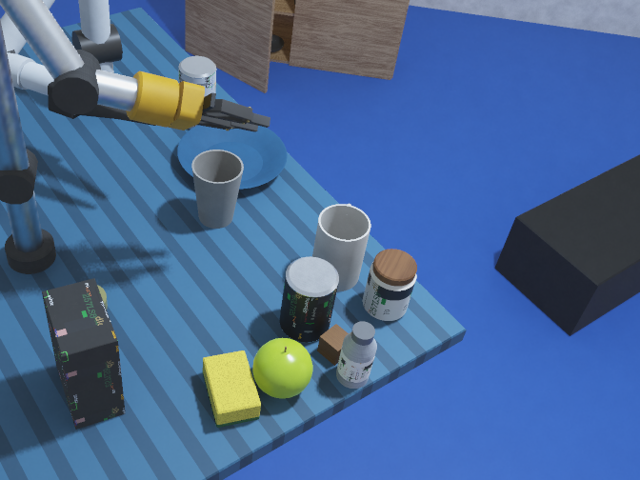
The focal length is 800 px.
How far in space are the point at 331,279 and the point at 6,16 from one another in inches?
26.10

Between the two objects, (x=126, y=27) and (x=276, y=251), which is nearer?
(x=276, y=251)

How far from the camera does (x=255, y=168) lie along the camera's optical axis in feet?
4.594

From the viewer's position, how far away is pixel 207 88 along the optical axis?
1.396 metres

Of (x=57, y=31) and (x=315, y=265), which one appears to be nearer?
(x=57, y=31)

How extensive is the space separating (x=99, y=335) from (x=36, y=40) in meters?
0.347

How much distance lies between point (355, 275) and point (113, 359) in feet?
1.370

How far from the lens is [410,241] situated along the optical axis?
8.157 ft

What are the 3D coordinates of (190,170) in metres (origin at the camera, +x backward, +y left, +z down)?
(-1.354, 0.220, -0.119)

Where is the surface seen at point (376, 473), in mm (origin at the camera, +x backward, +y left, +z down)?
(-1921, -135, 560)

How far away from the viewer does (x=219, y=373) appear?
1056 millimetres

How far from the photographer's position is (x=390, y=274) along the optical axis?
1.137 m

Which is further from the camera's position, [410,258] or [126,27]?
[126,27]

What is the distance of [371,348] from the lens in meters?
1.060

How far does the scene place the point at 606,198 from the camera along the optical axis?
2.388 metres

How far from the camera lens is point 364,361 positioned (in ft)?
3.491

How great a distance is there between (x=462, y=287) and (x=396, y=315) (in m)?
1.229
